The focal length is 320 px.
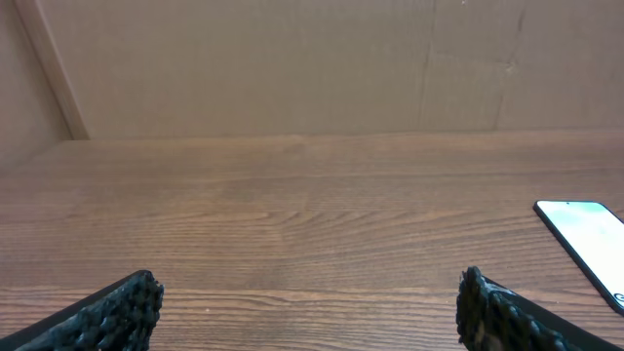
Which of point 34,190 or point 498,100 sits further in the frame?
point 498,100

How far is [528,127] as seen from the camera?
604mm

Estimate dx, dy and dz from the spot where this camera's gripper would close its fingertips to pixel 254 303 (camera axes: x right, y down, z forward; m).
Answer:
(-0.053, 0.084, 0.196)

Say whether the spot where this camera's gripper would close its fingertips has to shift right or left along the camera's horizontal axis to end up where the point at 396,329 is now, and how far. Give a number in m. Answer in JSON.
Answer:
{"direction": "right", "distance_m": 0.070}

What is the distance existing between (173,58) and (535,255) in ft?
2.027

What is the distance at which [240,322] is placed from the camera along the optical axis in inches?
10.84

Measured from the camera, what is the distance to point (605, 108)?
1.912ft

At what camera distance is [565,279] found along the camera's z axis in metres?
0.297

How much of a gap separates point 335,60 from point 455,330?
45.4cm

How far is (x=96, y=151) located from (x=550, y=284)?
0.733 metres

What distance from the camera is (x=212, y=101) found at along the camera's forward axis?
1.992 feet

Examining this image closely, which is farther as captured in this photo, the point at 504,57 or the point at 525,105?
the point at 525,105

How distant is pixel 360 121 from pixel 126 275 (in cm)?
45.6

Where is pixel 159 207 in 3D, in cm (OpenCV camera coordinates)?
(-21.2, 4.3, 43.6)

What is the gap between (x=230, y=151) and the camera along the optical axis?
0.578 m

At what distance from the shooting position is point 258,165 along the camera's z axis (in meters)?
0.527

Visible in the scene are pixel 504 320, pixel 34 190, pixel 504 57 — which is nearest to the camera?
pixel 504 320

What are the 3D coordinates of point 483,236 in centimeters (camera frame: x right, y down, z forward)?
(19.1, 6.8, 35.3)

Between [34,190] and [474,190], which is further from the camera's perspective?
[34,190]

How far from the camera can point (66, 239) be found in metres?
0.385

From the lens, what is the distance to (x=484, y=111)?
59.4 centimetres

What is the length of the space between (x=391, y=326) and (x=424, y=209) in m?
0.177

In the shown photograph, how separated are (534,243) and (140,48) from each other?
66.6 centimetres

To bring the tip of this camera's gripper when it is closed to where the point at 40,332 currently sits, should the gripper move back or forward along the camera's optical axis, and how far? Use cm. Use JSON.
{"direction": "back", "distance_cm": 3.7}

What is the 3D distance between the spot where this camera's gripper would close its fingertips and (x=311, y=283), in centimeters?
22.5

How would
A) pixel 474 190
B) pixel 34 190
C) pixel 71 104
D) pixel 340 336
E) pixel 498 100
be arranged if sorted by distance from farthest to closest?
pixel 71 104 → pixel 498 100 → pixel 34 190 → pixel 474 190 → pixel 340 336

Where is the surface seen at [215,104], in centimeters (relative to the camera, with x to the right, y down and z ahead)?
(-18.7, -13.7, 60.9)
